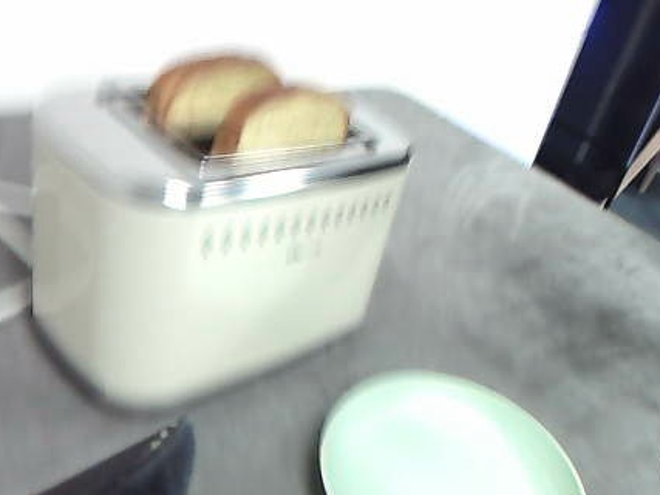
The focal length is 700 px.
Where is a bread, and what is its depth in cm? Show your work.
Position in the image: (278, 118)
Edges: (276, 89), (281, 148)
Apparent span = √((281 - 276)² + (148 - 89)²) = 59 px
True span ≈ 3.7 cm
Depth = focal length × true span / apparent span = 700 × 3.7 / 59 = 43.9 cm
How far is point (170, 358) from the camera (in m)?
0.462
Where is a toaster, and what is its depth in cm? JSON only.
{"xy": [190, 266], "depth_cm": 42.6}
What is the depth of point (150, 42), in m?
0.875
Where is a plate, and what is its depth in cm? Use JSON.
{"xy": [450, 489], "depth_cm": 50.4}
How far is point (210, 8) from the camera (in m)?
0.911
